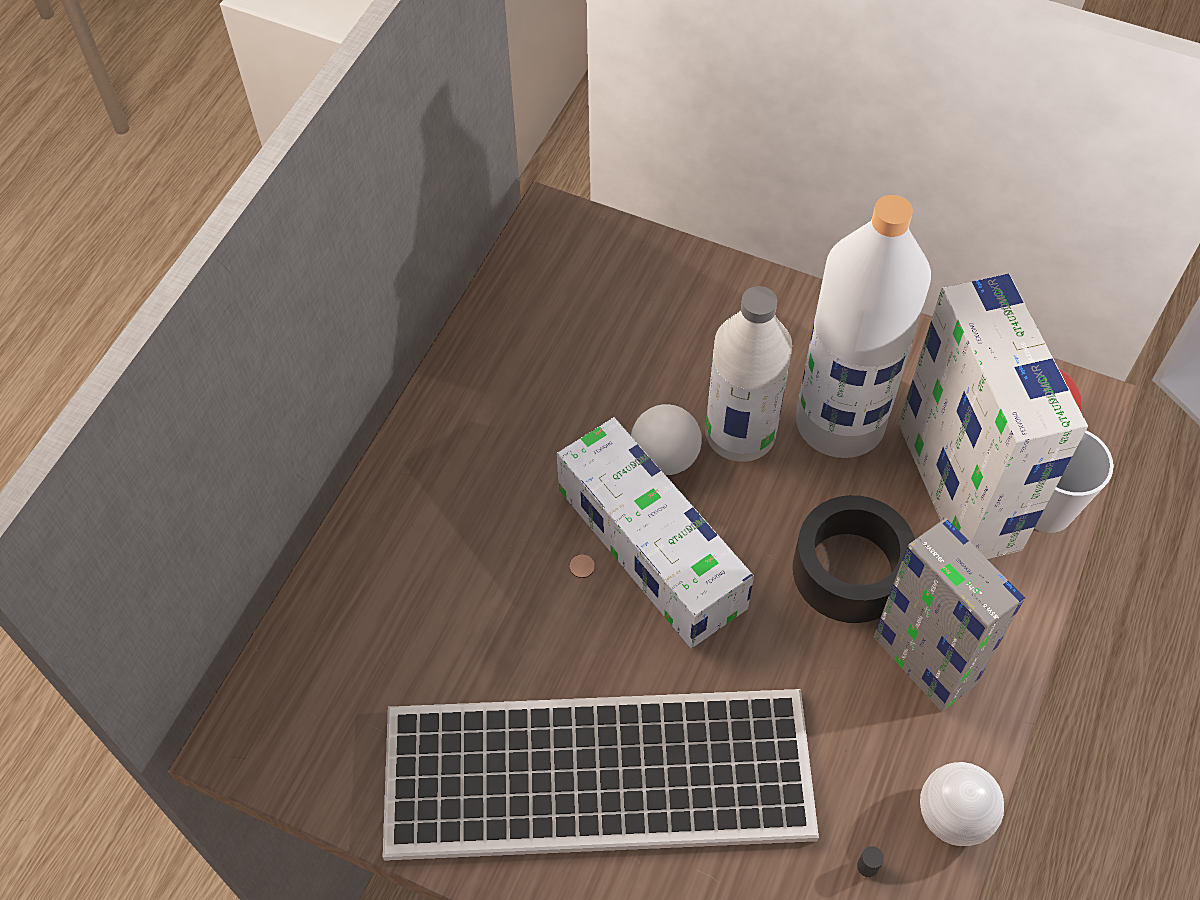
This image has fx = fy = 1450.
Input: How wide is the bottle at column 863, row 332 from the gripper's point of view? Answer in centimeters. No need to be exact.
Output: 8 centimeters
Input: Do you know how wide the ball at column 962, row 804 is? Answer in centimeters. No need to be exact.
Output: 6 centimeters
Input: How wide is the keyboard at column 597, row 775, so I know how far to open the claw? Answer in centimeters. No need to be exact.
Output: 13 centimeters
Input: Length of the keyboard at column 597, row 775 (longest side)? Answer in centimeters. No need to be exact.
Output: 36 centimeters
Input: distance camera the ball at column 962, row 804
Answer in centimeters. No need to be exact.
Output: 115 centimeters
